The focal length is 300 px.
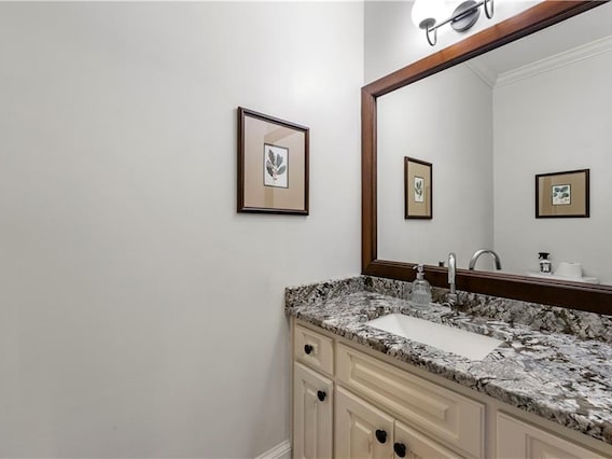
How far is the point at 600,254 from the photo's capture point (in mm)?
1048

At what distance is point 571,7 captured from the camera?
3.46 ft

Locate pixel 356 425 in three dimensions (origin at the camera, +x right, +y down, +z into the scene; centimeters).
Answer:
(18, 70, 109)

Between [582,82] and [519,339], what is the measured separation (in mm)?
918

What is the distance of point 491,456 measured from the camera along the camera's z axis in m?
0.76

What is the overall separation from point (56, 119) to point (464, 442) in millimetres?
1445

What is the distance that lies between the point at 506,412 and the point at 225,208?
107 centimetres

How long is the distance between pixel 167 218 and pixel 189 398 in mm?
684

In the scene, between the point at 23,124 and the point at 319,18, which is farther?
the point at 319,18

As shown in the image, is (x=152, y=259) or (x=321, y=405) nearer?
(x=152, y=259)

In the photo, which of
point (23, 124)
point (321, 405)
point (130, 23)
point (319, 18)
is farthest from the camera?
point (319, 18)

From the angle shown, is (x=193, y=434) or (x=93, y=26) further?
(x=193, y=434)

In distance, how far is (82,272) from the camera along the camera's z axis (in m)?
0.91

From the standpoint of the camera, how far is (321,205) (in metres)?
1.55

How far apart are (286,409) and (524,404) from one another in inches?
40.9

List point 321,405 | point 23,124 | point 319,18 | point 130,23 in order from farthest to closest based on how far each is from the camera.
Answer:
point 319,18 > point 321,405 > point 130,23 > point 23,124

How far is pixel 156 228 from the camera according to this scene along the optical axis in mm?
1039

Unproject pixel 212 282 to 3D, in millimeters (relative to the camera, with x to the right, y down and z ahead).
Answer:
(-370, 210, 1178)

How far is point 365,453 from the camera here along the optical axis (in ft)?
3.46

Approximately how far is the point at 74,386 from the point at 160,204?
617 mm

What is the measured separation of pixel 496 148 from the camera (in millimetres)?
1293

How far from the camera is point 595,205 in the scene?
1.06 meters

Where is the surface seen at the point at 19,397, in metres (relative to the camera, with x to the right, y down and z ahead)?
(-0.80, 0.47, 0.82)
